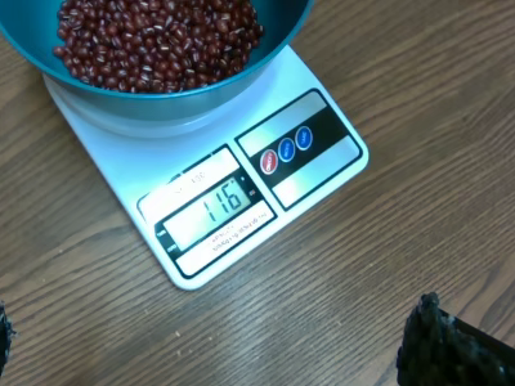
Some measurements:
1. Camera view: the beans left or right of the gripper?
left
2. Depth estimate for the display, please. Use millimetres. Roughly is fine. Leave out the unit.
254
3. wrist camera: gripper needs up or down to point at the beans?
up
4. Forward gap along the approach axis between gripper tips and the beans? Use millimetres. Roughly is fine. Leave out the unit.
189
